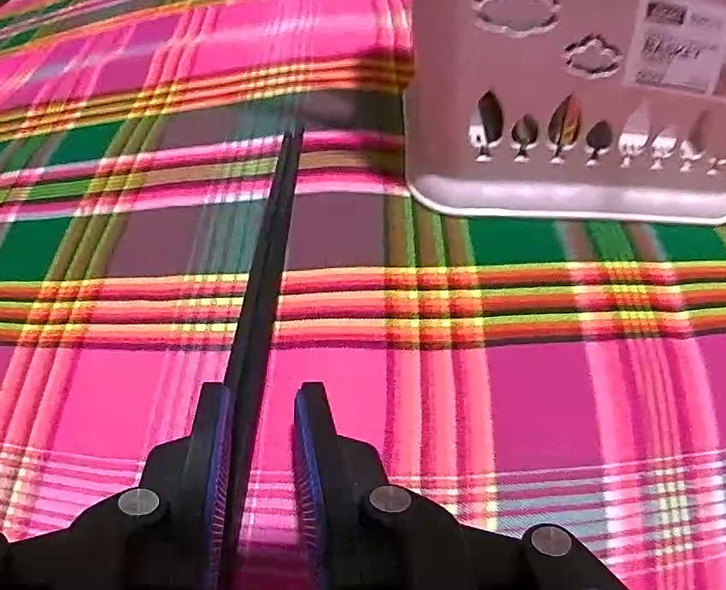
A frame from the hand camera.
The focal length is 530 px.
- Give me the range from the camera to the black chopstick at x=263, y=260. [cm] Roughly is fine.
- roughly 18 cm
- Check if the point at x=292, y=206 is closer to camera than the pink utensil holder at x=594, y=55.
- no
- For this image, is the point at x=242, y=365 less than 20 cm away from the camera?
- yes
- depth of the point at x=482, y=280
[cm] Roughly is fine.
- roughly 17 cm
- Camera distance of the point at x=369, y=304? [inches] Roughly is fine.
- roughly 7 in
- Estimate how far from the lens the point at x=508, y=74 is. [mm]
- roughly 150 mm
